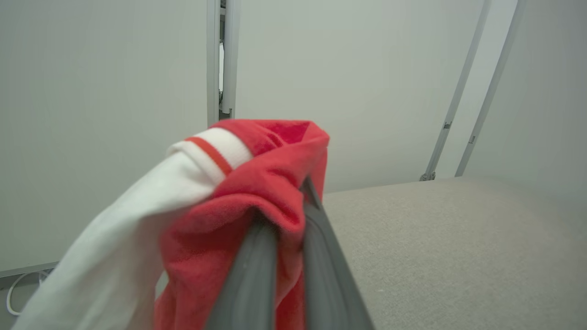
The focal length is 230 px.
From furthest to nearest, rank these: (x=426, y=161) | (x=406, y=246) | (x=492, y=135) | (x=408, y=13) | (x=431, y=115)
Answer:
(x=426, y=161)
(x=431, y=115)
(x=492, y=135)
(x=408, y=13)
(x=406, y=246)

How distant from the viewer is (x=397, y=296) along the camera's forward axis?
10.88 inches

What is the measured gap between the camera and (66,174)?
0.521 meters

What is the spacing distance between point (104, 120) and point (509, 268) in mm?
862

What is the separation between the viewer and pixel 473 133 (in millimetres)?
1028

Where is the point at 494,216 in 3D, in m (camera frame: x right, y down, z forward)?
(0.474, 0.125, 0.505)

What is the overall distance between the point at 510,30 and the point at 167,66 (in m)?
1.223

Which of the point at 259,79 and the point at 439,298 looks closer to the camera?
the point at 439,298

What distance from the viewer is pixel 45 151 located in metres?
0.485

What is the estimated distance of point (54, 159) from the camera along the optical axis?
0.499 metres

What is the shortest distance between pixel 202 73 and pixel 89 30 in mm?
241

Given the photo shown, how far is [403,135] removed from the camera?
3.410 ft

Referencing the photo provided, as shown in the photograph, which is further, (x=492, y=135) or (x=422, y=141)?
(x=422, y=141)

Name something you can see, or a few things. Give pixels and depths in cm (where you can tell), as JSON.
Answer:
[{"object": "garment", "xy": [256, 183]}, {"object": "seat", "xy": [458, 239], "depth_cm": 40.5}]

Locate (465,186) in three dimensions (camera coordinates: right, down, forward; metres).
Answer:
(0.518, 0.068, 0.656)

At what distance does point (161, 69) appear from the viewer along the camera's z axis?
533 millimetres

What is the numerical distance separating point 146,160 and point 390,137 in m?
0.933

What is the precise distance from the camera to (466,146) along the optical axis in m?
1.096
